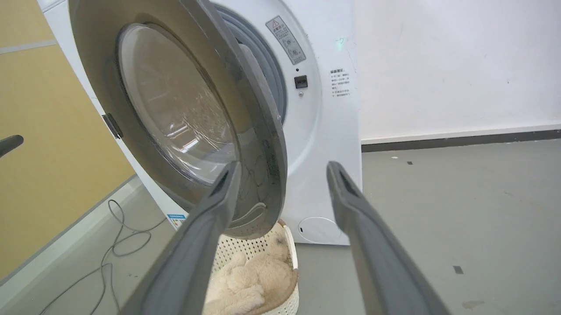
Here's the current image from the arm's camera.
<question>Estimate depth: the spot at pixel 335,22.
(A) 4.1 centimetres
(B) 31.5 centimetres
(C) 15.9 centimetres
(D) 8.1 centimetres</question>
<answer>B</answer>
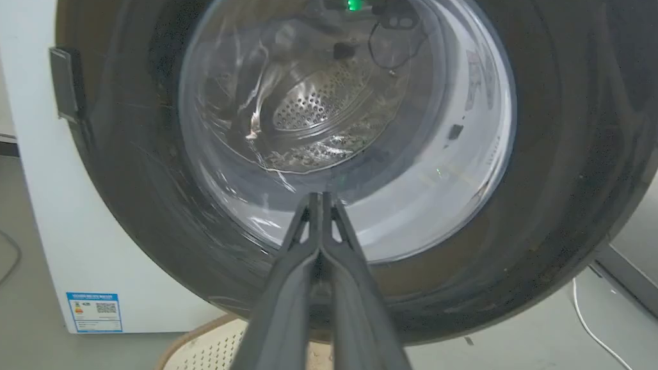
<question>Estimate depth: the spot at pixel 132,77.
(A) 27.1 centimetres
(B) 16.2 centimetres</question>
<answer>A</answer>
